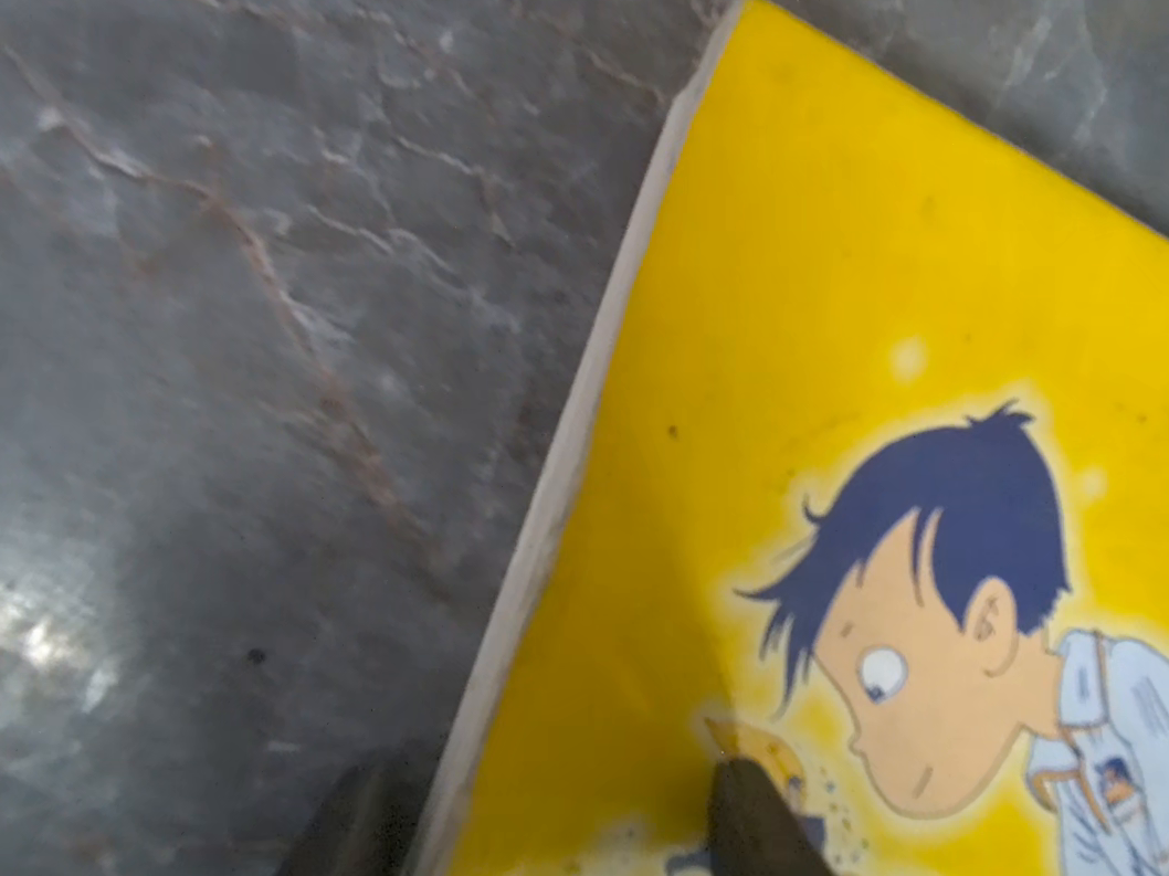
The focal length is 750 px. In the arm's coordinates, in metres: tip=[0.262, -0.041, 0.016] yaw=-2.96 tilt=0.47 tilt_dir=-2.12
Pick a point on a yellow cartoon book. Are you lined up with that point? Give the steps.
Yellow cartoon book: pixel (956, 286)
Spot straight below the gripper: (531, 819)
Offset right in the picture ≈ 0.056 m
Offset up in the picture ≈ 0.063 m
Picture right, in the arm's axes = (cos(yaw), sin(yaw)) = (cos(-2.96), sin(-2.96)) = (-0.984, -0.181)
Picture up, in the arm's axes = (-sin(yaw), cos(yaw)) = (0.181, -0.984)
Move = offset right × picture right + offset up × picture up = 0.056 × (-0.984, -0.181) + 0.063 × (0.181, -0.984) = (-0.044, -0.072) m
Target = tip + move = (0.262, -0.041) + (-0.044, -0.072) = (0.218, -0.113) m
Length of the move = √((-0.044)² + (-0.072)²) = 0.084 m
Lined up (within 0.02 m)? 0.084 ≥ 0.02, so no
